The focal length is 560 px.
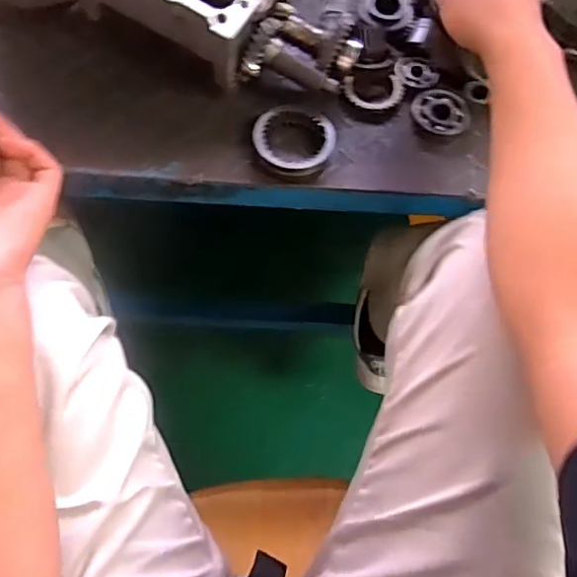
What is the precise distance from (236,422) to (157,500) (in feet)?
2.280

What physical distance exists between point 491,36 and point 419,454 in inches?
12.50

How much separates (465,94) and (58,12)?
412mm

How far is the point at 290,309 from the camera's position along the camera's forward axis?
0.985 m

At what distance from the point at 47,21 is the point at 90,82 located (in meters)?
0.090

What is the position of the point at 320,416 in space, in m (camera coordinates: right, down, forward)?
(0.063, 0.254, 1.131)

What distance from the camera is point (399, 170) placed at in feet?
1.723

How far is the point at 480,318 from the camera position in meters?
0.387

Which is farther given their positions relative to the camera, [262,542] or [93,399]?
[262,542]

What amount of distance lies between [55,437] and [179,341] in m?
0.706

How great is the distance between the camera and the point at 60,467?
0.368 m

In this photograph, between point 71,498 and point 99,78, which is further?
point 99,78

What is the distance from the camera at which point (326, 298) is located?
97.6 centimetres

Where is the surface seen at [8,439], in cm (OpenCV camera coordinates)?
(-16.4, 8.8, 32.9)

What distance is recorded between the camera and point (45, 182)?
0.378 m

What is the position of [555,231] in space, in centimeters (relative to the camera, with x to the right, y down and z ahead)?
(15.8, -3.4, 33.2)

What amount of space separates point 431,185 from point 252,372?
2.268ft

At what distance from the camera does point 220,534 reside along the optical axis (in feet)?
2.039

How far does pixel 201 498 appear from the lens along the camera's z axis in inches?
26.08

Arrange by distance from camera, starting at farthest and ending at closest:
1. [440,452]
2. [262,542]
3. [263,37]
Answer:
[262,542] > [263,37] > [440,452]

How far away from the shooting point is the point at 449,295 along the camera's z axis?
412 mm

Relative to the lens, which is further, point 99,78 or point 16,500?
point 99,78

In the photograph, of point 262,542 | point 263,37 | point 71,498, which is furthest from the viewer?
point 262,542
